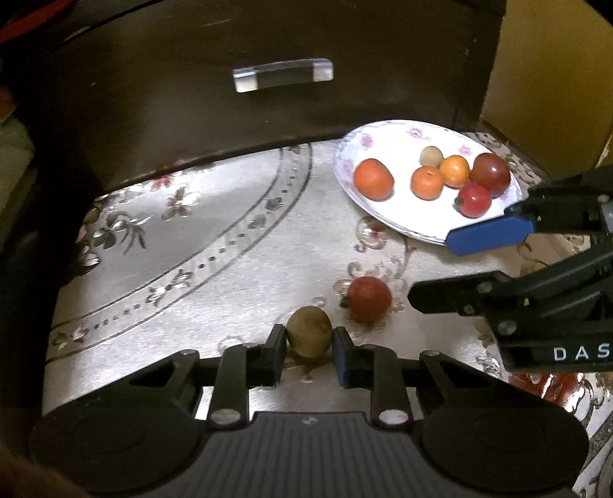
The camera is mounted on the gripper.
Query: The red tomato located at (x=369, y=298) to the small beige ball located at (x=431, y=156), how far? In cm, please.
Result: Approximately 17.3 centimeters.
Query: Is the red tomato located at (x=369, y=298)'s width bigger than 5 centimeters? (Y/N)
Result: N
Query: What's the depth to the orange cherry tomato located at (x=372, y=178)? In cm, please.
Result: Its depth is about 21.5 centimeters.
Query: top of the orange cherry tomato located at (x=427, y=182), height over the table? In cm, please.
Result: Its top is 3.6 centimeters up.
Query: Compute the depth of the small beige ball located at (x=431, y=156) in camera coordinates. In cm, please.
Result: The small beige ball located at (x=431, y=156) sits about 24.8 centimeters away.
